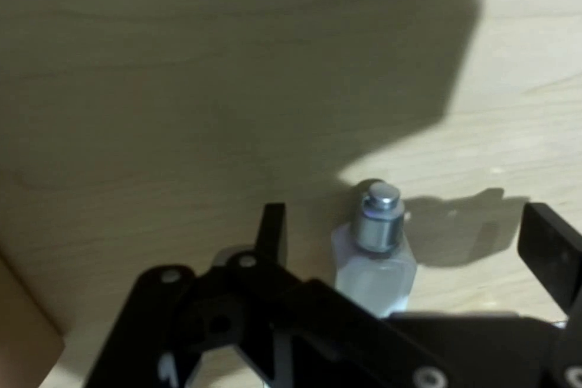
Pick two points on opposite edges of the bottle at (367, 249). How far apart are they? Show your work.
Real size ≈ 2.9 cm
Endpoints: (333, 252), (410, 247)
Size in pixels = √((410 − 333)² + (252 − 247)²) = 77 px
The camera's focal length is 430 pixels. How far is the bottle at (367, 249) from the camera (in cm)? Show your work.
Distance = focal length × real size / size in pixels = 430 × 2.9 / 77 = 16.2 cm
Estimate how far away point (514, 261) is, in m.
0.203
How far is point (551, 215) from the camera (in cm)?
14.5
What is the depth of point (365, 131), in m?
0.150
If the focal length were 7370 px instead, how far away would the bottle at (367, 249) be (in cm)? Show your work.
Distance = focal length × real size / size in pixels = 7370 × 2.9 / 77 = 277.6 cm
